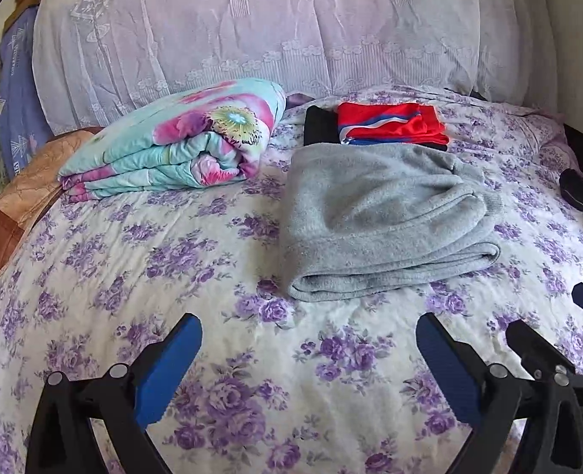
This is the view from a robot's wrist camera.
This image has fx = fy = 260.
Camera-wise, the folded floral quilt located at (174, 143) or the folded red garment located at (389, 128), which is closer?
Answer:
the folded floral quilt
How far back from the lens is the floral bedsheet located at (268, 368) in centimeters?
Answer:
about 16.0 cm
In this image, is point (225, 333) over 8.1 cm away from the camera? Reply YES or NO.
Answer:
YES
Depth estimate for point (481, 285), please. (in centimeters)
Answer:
about 20.4 cm
